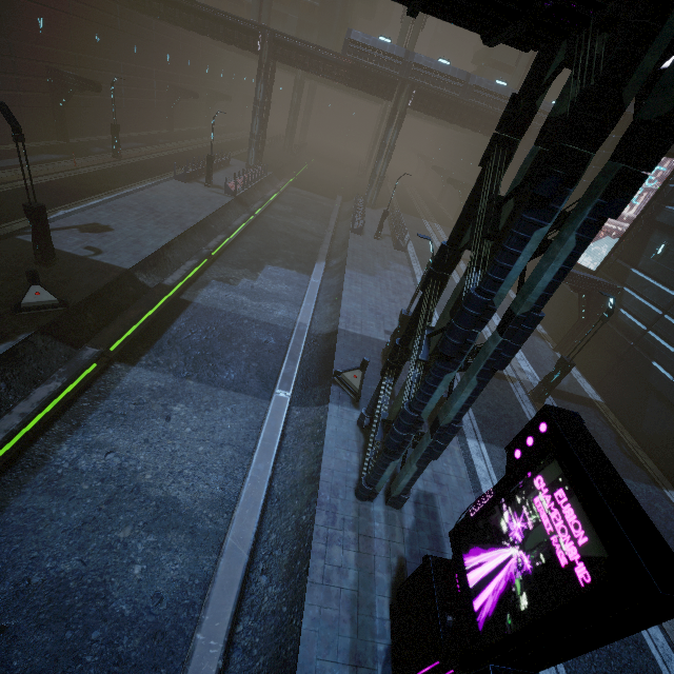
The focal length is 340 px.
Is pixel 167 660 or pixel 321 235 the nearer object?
pixel 167 660

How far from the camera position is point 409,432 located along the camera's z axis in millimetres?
7801

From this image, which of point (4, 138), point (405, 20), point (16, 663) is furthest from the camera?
point (405, 20)

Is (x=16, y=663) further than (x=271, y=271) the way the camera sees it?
No

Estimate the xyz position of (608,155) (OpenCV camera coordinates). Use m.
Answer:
(17.88, -11.98, 22.22)

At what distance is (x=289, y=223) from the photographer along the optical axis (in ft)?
98.3

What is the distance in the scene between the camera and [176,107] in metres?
42.8

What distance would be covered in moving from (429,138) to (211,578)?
304 feet

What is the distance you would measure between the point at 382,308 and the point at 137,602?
1583 centimetres

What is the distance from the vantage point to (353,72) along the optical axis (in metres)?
31.8

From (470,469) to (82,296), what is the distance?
15713 mm

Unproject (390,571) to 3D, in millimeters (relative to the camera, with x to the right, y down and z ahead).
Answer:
(1296, 5709, 8211)

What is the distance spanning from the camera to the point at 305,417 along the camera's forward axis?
12367 mm

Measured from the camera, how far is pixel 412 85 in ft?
105

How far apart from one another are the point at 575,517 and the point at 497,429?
1041cm

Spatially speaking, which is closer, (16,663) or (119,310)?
(16,663)

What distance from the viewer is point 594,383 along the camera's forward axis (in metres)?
18.8

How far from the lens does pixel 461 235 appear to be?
25.5ft

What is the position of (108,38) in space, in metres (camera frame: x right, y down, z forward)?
(-20.04, -26.25, 29.62)

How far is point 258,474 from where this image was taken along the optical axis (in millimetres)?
9633

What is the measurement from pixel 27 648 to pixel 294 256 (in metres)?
21.8

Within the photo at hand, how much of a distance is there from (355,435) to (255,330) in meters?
7.60

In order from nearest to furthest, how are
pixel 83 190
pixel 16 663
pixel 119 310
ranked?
1. pixel 16 663
2. pixel 119 310
3. pixel 83 190
